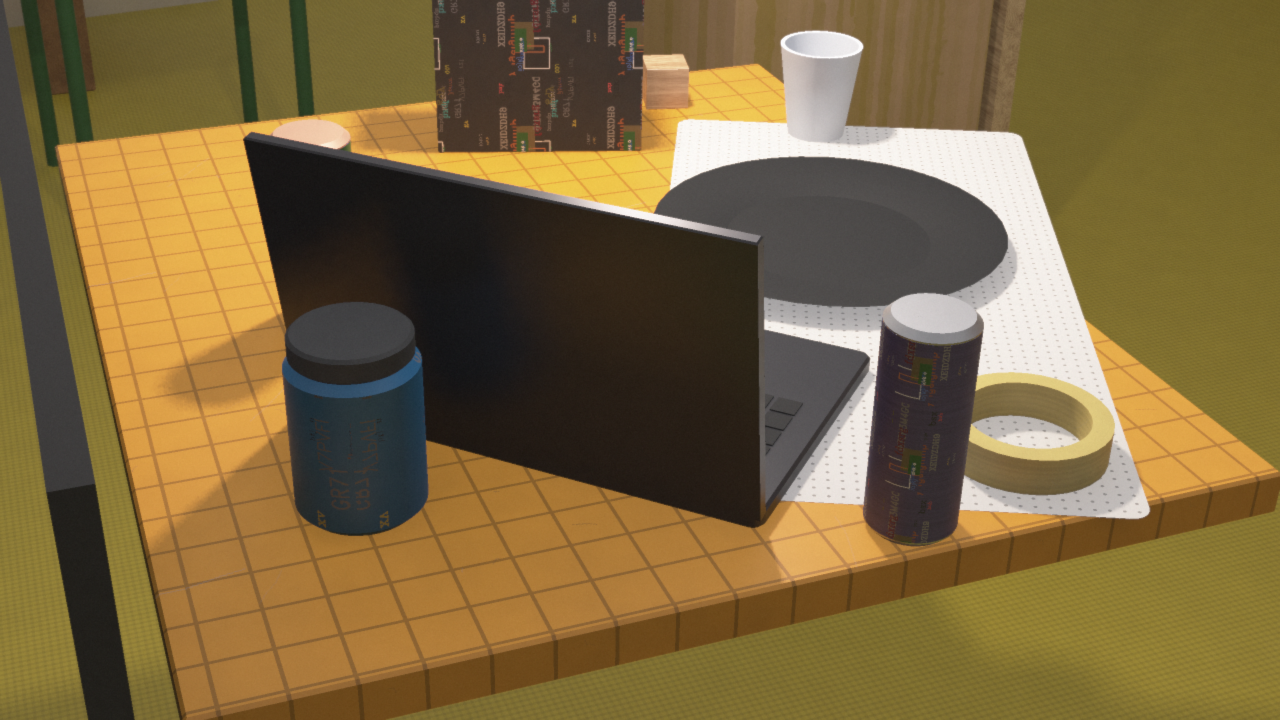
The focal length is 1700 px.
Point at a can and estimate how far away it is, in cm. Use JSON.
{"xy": [921, 418], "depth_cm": 89.5}
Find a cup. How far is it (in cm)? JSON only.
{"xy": [819, 83], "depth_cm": 141.6}
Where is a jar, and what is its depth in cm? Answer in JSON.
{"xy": [355, 418], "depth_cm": 89.6}
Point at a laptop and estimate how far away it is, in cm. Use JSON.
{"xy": [563, 326], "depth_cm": 91.7}
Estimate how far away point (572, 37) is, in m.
1.37
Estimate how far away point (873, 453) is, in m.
0.93
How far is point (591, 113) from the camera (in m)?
1.41
